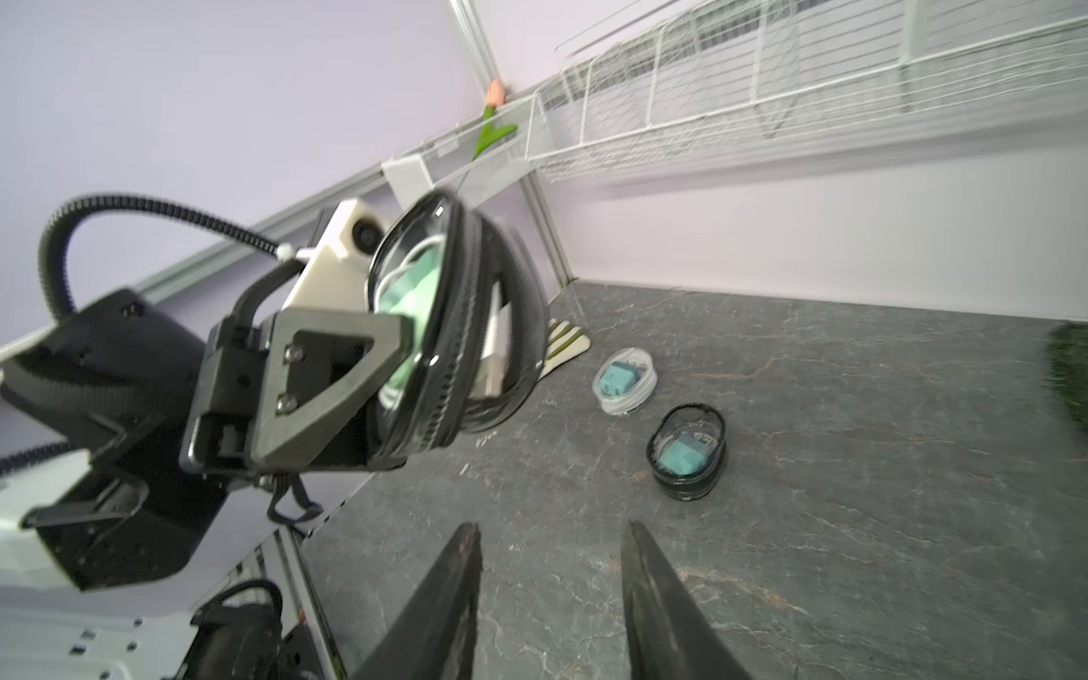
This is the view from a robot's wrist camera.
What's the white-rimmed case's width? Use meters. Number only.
0.094
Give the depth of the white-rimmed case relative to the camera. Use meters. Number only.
0.544
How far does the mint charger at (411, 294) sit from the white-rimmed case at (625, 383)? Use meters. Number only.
0.435
